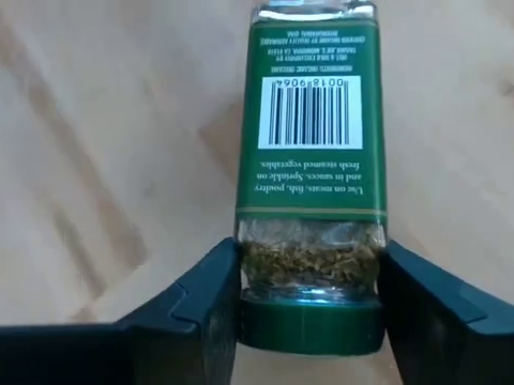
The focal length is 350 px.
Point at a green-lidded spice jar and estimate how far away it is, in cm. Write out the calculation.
Pixel: (311, 194)
Edges: (239, 178), (384, 178)
Size in the image = 384 - 239 = 145 px
Physical size ≈ 4.0 cm
Distance = focal length × physical size / size in the image = 350 × 4.0 / 145 = 9.7 cm
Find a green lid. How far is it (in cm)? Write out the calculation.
Pixel: (287, 326)
Edges: (241, 324), (384, 327)
Size in the image = √((384 - 241)² + (327 - 324)²) = 143 px
Physical size ≈ 3.7 cm
Distance = focal length × physical size / size in the image = 350 × 3.7 / 143 = 9.1 cm
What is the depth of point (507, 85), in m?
0.14
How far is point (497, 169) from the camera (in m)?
0.13
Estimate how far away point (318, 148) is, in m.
0.10
